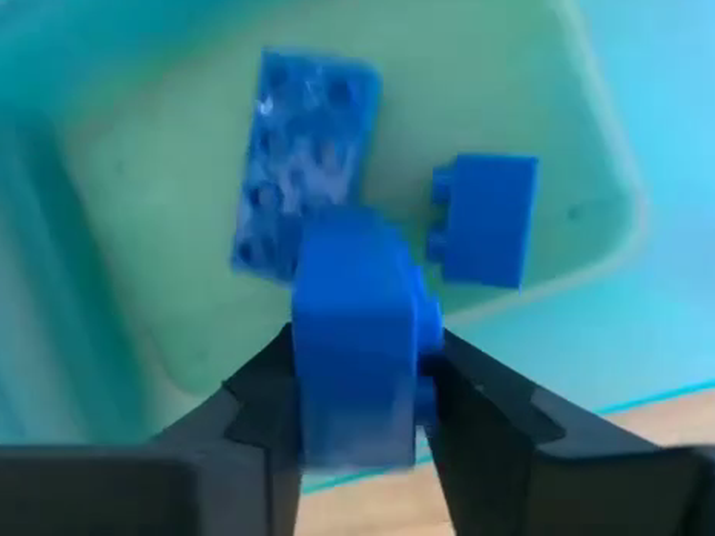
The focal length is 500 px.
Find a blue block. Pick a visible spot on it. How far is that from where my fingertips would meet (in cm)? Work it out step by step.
Where the fingertips would meet: at (359, 352), depth ~ 11.0 cm
Blue block: at (318, 91), depth ~ 13.5 cm
Ahead = object depth - fingertip depth = 13.5 - 11.0 = 2.5 cm
Right of the fingertips ~ -0.9 cm
Down from the fingertips ~ -6.6 cm
Distance = sqrt(ahead**2 + right**2 + down**2) = sqrt(2.5**2 + (-0.9)**2 + (-6.6)**2) = 7.1 cm
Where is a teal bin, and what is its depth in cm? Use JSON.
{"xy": [45, 128], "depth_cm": 17.3}
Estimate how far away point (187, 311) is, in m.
0.178
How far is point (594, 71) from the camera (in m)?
0.143
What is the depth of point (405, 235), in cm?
16.1
